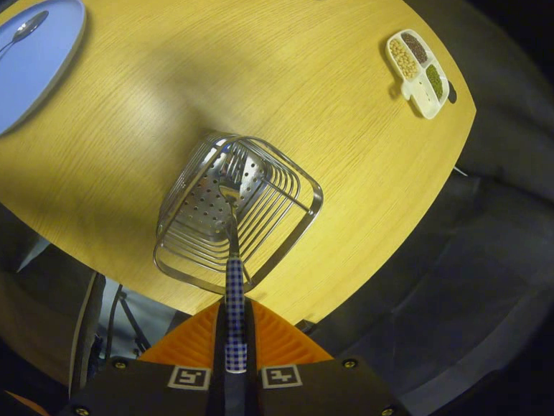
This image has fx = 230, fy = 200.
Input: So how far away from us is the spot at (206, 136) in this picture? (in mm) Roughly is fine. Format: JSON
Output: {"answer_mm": 206}
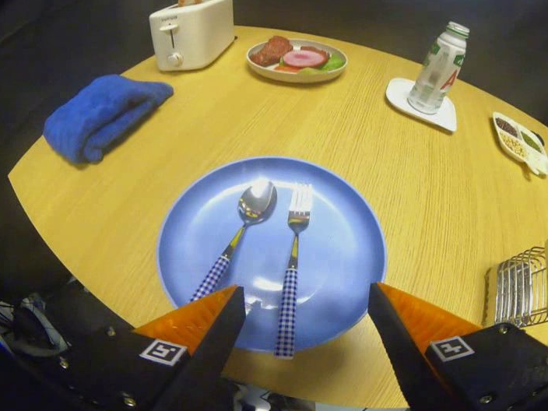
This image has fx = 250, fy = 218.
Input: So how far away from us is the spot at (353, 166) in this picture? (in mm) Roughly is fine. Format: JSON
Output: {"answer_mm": 305}
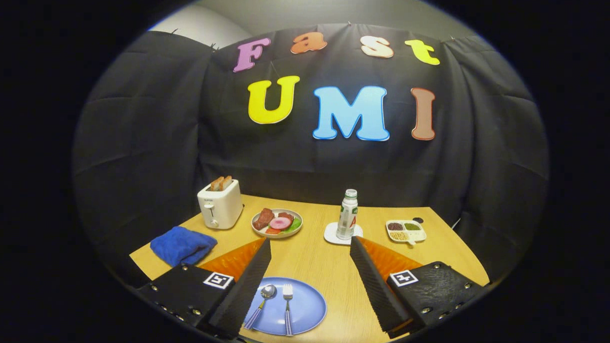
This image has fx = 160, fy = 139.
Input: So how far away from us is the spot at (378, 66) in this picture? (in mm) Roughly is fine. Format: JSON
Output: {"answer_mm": 577}
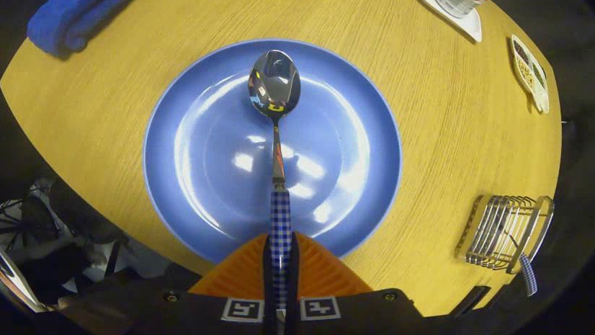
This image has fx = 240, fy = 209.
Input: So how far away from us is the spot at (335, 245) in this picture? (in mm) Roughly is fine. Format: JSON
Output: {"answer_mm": 187}
